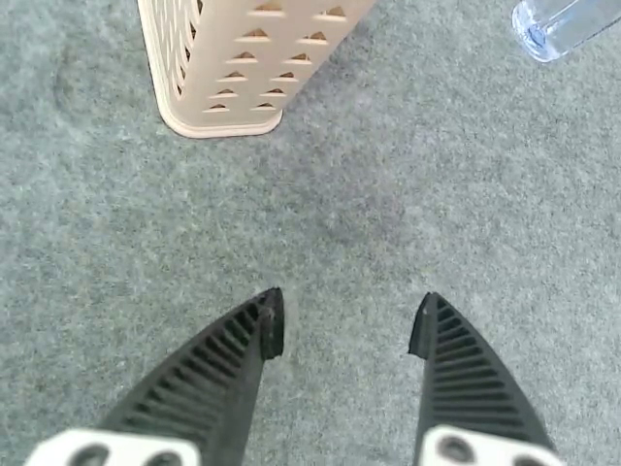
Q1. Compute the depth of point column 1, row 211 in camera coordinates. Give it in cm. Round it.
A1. 20 cm.

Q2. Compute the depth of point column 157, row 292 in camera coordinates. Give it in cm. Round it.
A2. 22 cm.

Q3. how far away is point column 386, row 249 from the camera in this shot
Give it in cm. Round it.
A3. 29 cm.

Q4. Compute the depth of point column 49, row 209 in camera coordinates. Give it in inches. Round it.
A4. 8 in.

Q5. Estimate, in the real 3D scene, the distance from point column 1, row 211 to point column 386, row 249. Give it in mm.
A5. 208 mm.

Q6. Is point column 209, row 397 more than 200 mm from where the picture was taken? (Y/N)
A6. N.

